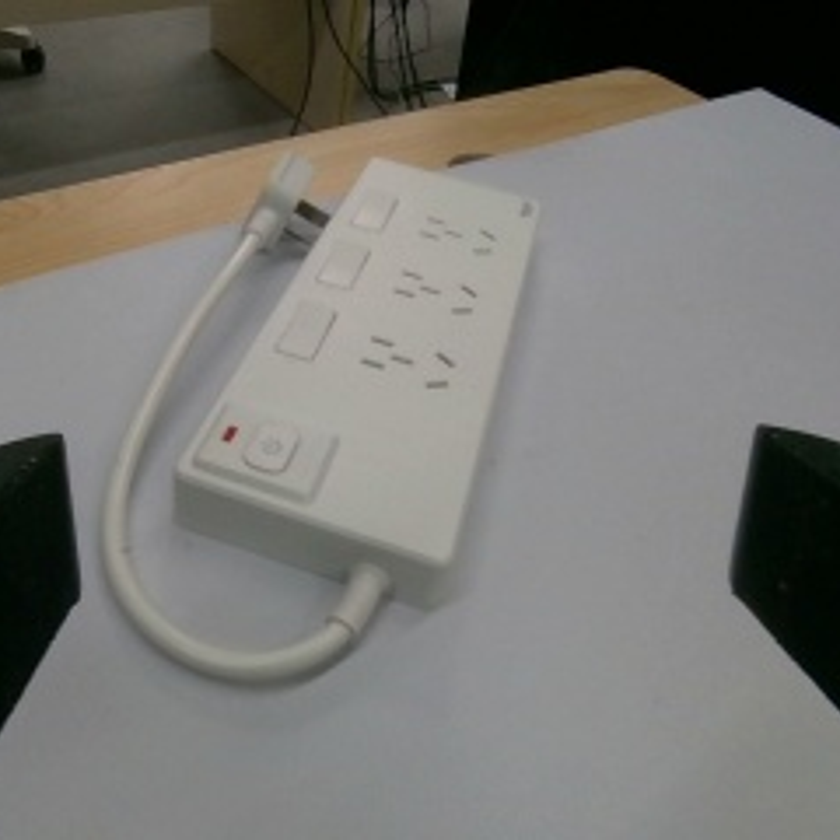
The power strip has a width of 0.08 m.
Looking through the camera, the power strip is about 0.23 m away.
